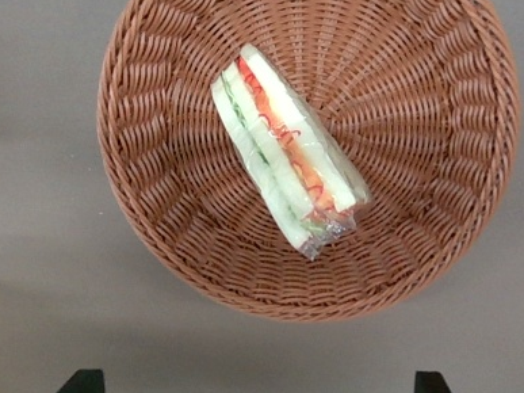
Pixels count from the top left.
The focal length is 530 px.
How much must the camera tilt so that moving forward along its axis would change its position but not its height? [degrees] around 72°
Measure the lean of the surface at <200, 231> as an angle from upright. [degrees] around 29°
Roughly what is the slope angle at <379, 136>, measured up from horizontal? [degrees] around 4°
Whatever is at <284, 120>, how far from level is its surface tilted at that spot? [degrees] around 41°
